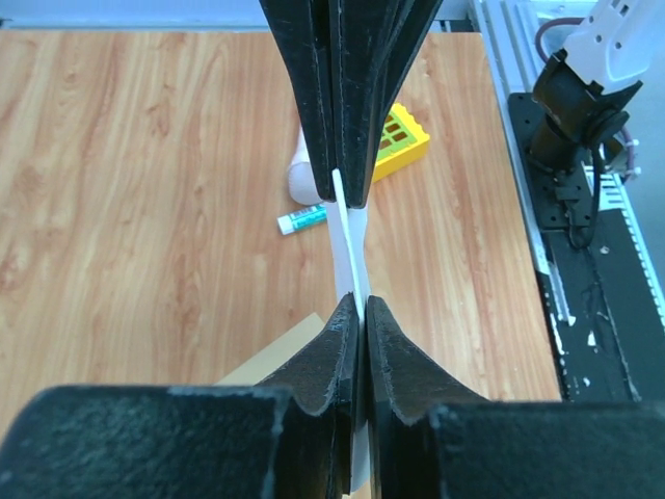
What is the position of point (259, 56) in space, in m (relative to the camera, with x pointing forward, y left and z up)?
(0.616, 0.098, 0.260)

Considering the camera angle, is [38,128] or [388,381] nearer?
[388,381]

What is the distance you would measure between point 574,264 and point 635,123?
0.239m

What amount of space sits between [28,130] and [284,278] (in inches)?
14.59

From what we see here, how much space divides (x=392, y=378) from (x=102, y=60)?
677 mm

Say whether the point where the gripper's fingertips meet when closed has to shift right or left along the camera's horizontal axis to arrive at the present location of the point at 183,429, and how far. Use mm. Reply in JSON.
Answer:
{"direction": "left", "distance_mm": 21}

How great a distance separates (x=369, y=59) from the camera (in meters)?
0.104

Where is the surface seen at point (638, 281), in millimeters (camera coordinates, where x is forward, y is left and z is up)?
(460, -332, -34)

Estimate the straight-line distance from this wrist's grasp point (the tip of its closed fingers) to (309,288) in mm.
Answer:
323

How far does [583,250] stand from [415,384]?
18.96 inches

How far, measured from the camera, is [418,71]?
60.1 cm

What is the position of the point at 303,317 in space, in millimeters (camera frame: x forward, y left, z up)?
(456, 28, -69)

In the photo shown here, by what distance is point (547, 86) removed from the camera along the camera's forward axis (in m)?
0.435

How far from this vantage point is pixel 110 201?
0.521 meters

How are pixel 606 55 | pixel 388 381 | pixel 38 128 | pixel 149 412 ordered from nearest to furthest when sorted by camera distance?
pixel 149 412, pixel 388 381, pixel 606 55, pixel 38 128

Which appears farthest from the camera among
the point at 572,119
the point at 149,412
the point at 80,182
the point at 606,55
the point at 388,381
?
the point at 80,182

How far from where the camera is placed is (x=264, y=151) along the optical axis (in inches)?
21.53

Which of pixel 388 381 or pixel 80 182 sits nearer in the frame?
pixel 388 381

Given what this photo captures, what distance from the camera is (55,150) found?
0.553m

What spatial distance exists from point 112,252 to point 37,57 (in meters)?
0.323

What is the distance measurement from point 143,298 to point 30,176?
21.4cm

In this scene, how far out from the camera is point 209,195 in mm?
521

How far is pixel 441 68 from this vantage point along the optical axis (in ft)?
1.980

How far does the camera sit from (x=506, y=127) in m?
0.557

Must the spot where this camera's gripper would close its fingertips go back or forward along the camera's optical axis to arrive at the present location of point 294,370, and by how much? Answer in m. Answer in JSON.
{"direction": "back", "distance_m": 0.063}

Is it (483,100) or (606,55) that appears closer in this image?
(606,55)

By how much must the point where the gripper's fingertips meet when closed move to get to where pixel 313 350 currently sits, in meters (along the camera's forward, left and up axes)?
(-0.052, 0.014, -0.003)
